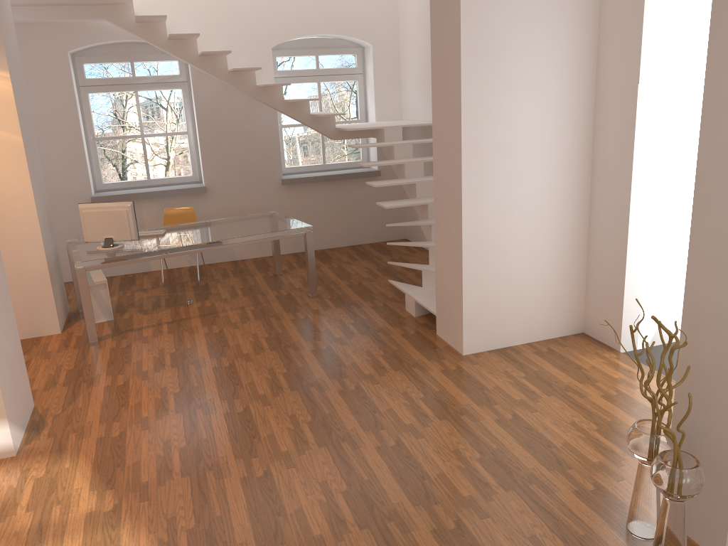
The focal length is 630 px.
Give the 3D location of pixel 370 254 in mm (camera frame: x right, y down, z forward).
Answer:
(88, -244, 8176)

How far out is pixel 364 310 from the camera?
611cm

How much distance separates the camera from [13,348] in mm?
4182

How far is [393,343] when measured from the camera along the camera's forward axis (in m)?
5.27

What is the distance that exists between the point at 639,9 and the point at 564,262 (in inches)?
74.5

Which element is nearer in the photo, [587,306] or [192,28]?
[587,306]

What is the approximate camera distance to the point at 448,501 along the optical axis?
3236 mm

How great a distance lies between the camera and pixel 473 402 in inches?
166

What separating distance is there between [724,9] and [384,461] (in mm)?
2710

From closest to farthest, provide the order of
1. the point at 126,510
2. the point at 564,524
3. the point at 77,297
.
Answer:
the point at 564,524
the point at 126,510
the point at 77,297

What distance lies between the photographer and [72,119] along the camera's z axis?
23.6 feet

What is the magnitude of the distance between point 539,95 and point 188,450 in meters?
3.43

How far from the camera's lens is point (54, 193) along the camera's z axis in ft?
24.1

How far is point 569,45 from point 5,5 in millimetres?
4758

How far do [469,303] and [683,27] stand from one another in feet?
7.94

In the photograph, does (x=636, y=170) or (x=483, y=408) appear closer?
(x=483, y=408)

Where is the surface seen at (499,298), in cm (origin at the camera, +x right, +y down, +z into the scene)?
(106, 20, 495)

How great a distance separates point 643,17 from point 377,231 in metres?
4.97

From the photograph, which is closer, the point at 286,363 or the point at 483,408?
the point at 483,408

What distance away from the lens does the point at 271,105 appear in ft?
23.7

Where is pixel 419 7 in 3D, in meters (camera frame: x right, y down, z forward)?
(0.66, -3.15, 7.47)

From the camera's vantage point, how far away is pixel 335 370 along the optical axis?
4.82 meters

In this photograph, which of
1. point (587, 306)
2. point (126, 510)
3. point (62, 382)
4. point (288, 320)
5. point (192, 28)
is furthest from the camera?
point (192, 28)
